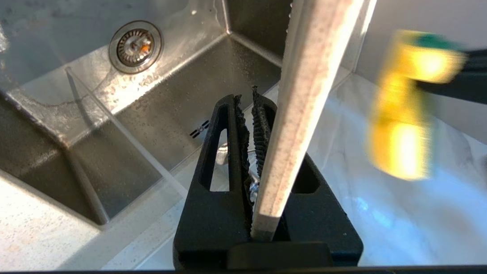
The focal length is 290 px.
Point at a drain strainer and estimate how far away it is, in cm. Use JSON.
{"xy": [136, 40], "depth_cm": 58.7}
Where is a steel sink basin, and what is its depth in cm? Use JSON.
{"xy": [31, 25], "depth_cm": 44.7}
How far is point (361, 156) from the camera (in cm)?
66.7
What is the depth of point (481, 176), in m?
0.608
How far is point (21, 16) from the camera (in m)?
0.431
